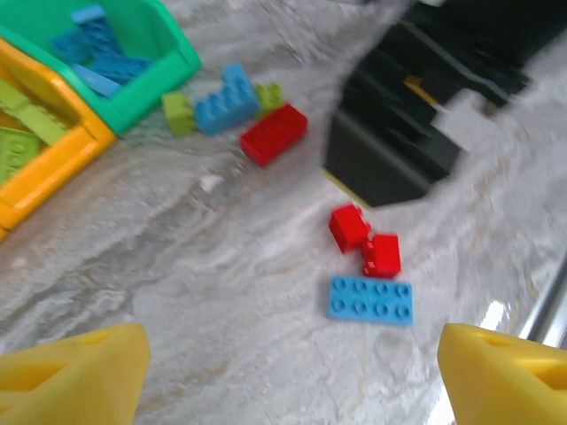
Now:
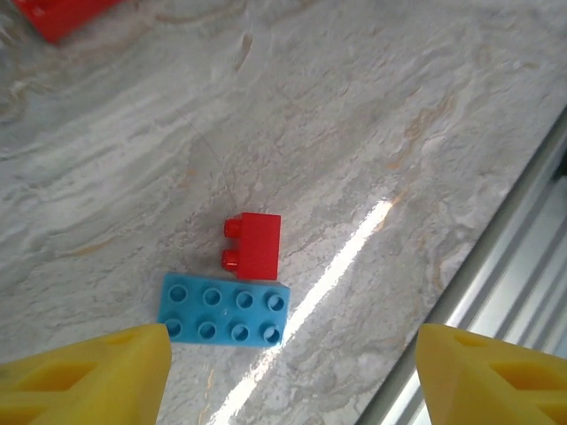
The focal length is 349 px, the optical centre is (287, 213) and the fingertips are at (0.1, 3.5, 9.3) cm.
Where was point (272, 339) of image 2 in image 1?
[405, 315]
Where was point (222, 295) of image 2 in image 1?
[368, 285]
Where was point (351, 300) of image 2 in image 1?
[460, 302]
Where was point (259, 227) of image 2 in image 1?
[385, 242]
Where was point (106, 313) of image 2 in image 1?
[296, 307]
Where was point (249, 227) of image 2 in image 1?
[379, 241]
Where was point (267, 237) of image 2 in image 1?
[391, 247]
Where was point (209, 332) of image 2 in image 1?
[362, 308]
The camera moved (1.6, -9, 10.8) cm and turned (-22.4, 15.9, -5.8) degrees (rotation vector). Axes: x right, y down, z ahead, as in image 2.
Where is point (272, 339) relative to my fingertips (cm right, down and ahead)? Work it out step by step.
In image 1: (405, 315)
Lens distortion: small
With the camera's turn undone = (405, 315) rotated by (22.4, -15.9, 5.8) degrees = (297, 179)
Parallax in y = 179 - 339 = -160 px
Pixels from centre = 179 - 213 = -34 px
Depth = (focal length * move down - pixels from centre * move ahead) / parallax = (349 * (-9) - (-34) * 10.8) / (-160) = (-3141 - (-367.2)) / (-160) = -2773.8 / (-160) = 17.3 cm
Right of the camera = (x - centre x) * depth / focal length = (272 - 287) * 17.3 / 349 = -0.7 cm
Down from the camera = (y - centre y) * depth / focal length = (339 - 213) * 17.3 / 349 = 6.2 cm
From the fingertips = (right, down, depth) - fingertips = (-0.7, 6.2, 17.3) - (0.1, 3.5, 9.3) = (-0.8, 2.7, 8.0) cm
Between the fingers? no
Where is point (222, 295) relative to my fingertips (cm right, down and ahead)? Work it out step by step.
In image 1: (368, 285)
Lens distortion: small
With the camera's turn undone = (368, 285) rotated by (22.4, -15.9, 5.8) degrees = (268, 149)
Parallax in y = 149 - 295 = -146 px
Pixels from centre = 149 - 213 = -64 px
Depth = (focal length * move down - pixels from centre * move ahead) / parallax = (349 * (-9) - (-64) * 10.8) / (-146) = (-3141 - (-691.2)) / (-146) = -2449.8 / (-146) = 16.8 cm
Right of the camera = (x - centre x) * depth / focal length = (222 - 287) * 16.8 / 349 = -3.1 cm
Down from the camera = (y - centre y) * depth / focal length = (295 - 213) * 16.8 / 349 = 3.9 cm
From the fingertips = (right, down, depth) - fingertips = (-3.1, 3.9, 16.8) - (0.1, 3.5, 9.3) = (-3.2, 0.4, 7.5) cm
Between the fingers? no
